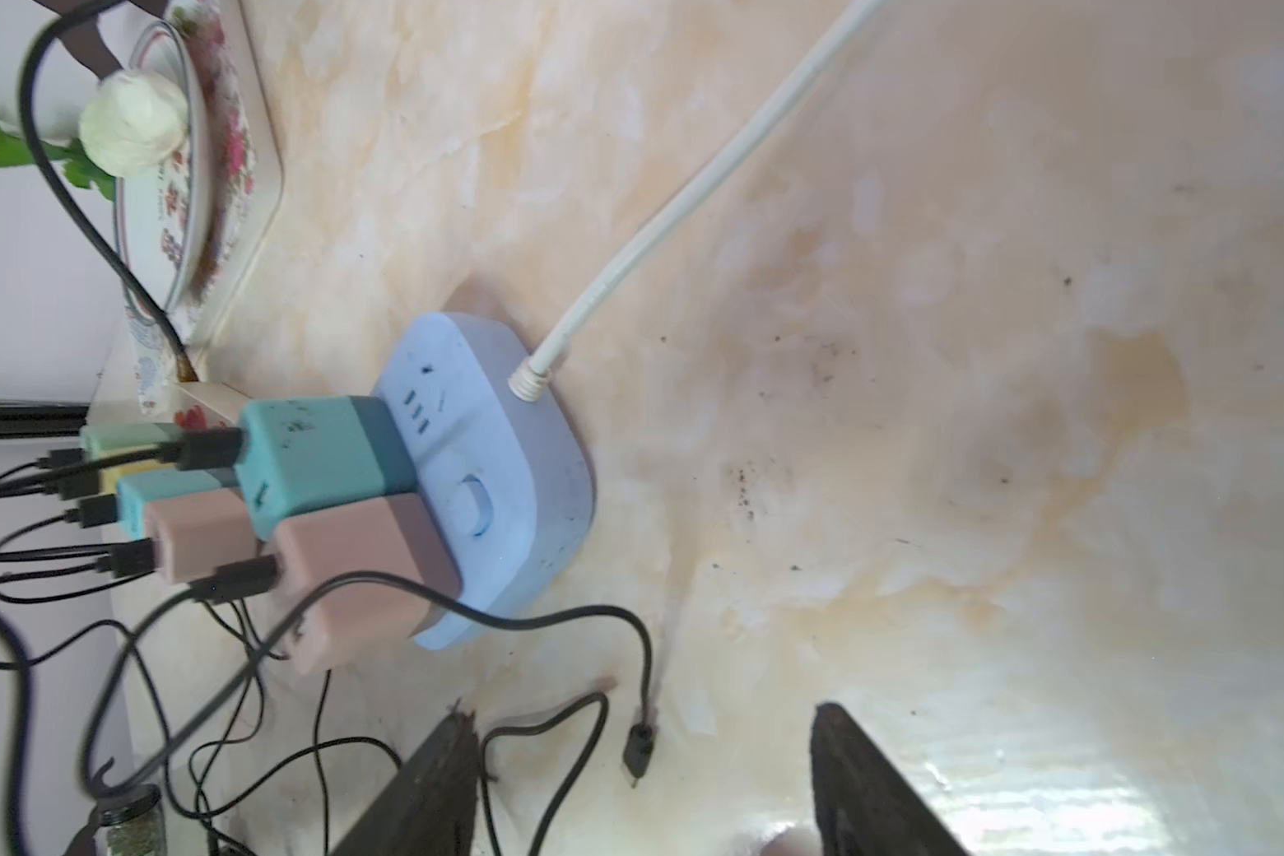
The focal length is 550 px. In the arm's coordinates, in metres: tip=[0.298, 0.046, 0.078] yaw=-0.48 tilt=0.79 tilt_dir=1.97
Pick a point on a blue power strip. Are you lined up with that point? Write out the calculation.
Blue power strip: at (526, 481)
Spot straight below the gripper: (804, 631)
Gap right in the picture ~ -0.076 m
Gap up in the picture ~ 0.035 m
Picture right, in the arm's axes = (cos(yaw), sin(yaw)) = (cos(-0.48), sin(-0.48)) = (0.887, -0.462)
Picture up, in the arm's axes = (-sin(yaw), cos(yaw)) = (0.462, 0.887)
Move = gap right * picture right + gap up * picture up = -0.076 * (0.887, -0.462) + 0.035 * (0.462, 0.887) = (-0.051, 0.066) m
Target = tip + move = (0.298, 0.046) + (-0.051, 0.066) = (0.247, 0.112) m
Length of the move = sqrt((-0.051)**2 + 0.066**2) = 0.083 m
Lined up (within 0.02 m)? 0.083 >= 0.02, so no
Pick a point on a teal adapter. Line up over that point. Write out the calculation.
Teal adapter: at (320, 456)
Spot straight below the gripper: (804, 631)
Gap right in the picture ~ -0.137 m
Gap up in the picture ~ 0.042 m
Picture right, in the arm's axes = (cos(yaw), sin(yaw)) = (cos(-0.48), sin(-0.48)) = (0.887, -0.462)
Picture up, in the arm's axes = (-sin(yaw), cos(yaw)) = (0.462, 0.887)
Move = gap right * picture right + gap up * picture up = -0.137 * (0.887, -0.462) + 0.042 * (0.462, 0.887) = (-0.102, 0.101) m
Target = tip + move = (0.298, 0.046) + (-0.102, 0.101) = (0.196, 0.147) m
Length of the move = sqrt((-0.102)**2 + 0.101**2) = 0.144 m
Lined up before the move (within 0.02 m)? 0.144 >= 0.02, so no
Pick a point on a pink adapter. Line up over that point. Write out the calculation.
Pink adapter: at (382, 537)
Spot straight below the gripper: (804, 631)
Gap right in the picture ~ -0.119 m
Gap up in the picture ~ 0.017 m
Picture right, in the arm's axes = (cos(yaw), sin(yaw)) = (cos(-0.48), sin(-0.48)) = (0.887, -0.462)
Picture up, in the arm's axes = (-sin(yaw), cos(yaw)) = (0.462, 0.887)
Move = gap right * picture right + gap up * picture up = -0.119 * (0.887, -0.462) + 0.017 * (0.462, 0.887) = (-0.098, 0.070) m
Target = tip + move = (0.298, 0.046) + (-0.098, 0.070) = (0.200, 0.116) m
Length of the move = sqrt((-0.098)**2 + 0.070**2) = 0.120 m
Lined up before the move (within 0.02 m)? 0.120 >= 0.02, so no
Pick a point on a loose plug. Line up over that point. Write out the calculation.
Loose plug: at (637, 752)
Spot straight below the gripper: (804, 631)
Gap right in the picture ~ -0.055 m
Gap up in the picture ~ -0.048 m
Picture right, in the arm's axes = (cos(yaw), sin(yaw)) = (cos(-0.48), sin(-0.48)) = (0.887, -0.462)
Picture up, in the arm's axes = (-sin(yaw), cos(yaw)) = (0.462, 0.887)
Move = gap right * picture right + gap up * picture up = -0.055 * (0.887, -0.462) + (-0.048) * (0.462, 0.887) = (-0.071, -0.017) m
Target = tip + move = (0.298, 0.046) + (-0.071, -0.017) = (0.227, 0.029) m
Length of the move = sqrt((-0.071)**2 + (-0.017)**2) = 0.073 m
Lined up before the move (within 0.02 m)? 0.073 >= 0.02, so no
